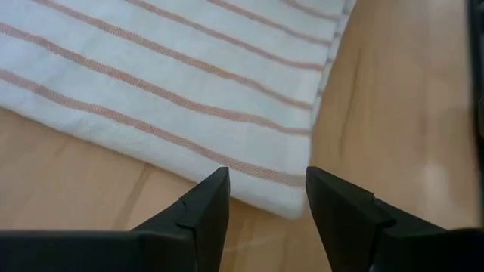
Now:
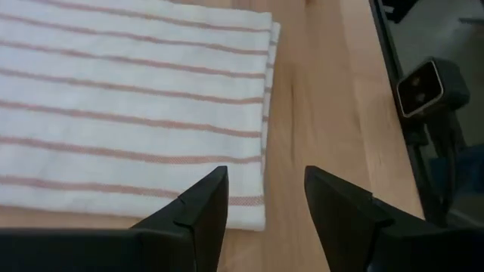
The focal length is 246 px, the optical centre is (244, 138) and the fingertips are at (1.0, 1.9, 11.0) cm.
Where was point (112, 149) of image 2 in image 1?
[136, 77]
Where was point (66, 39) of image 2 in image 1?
out of view
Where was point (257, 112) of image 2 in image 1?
[313, 82]
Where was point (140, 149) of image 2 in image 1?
[169, 86]
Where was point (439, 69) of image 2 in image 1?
out of view
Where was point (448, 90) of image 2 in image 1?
out of view
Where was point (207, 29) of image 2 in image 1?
out of view
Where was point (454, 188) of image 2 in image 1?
out of view
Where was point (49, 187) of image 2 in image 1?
[54, 98]
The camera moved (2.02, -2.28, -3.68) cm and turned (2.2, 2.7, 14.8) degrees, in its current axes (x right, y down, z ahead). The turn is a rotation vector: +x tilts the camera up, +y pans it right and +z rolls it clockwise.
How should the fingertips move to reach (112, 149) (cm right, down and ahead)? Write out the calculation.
In image 1: (136, 77)
Lens distortion: small
With the camera's turn undone = (136, 77) rotated by (-2.2, -2.7, -14.8) degrees = (112, 117)
Disparity in y = 117 - 149 = -32 px
Pixels from centre = 117 - 138 = -21 px
Depth = (focal length × move down - pixels from centre × move ahead) / disparity = (246 × (-2.28) - (-21) × (-3.68)) / (-32) = (-560.88 - 77.28) / (-32) = -638.16 / (-32) = 19.9 cm
Right of the camera = (x - centre x) × depth / focal length = (112 - 244) × 19.9 / 246 = -10.7 cm
Down from the camera = (y - centre y) × depth / focal length = (149 - 138) × 19.9 / 246 = 0.9 cm
Offset = (right, down, depth) - fingertips = (-10.7, 0.9, 19.9) - (1.0, 1.9, 11.0) = (-11.7, -1.0, 8.9) cm
Is that point where the fingertips would close? no
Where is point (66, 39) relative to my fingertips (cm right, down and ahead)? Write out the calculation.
In image 1: out of view, so can't triangulate
Estimated depth ≈ 24.0 cm
Right of the camera ≈ -17.6 cm
Down from the camera ≈ -9.8 cm
Offset = (right, down, depth) - fingertips = (-17.6, -9.8, 24.0) - (1.0, 1.9, 11.0) = (-18.6, -11.7, 13.0) cm
Is that point where the fingertips would close? no
